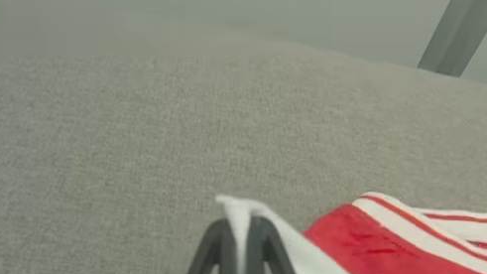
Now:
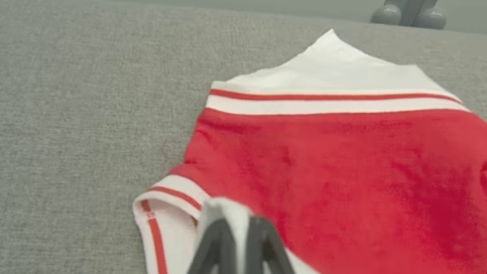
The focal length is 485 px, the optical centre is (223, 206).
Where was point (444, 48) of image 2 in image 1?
out of view
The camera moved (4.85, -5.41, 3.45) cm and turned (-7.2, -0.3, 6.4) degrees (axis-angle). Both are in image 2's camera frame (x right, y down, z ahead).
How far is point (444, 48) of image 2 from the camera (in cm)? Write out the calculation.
Match in image 1: out of view, so can't triangulate
Estimated depth ~ 35.4 cm
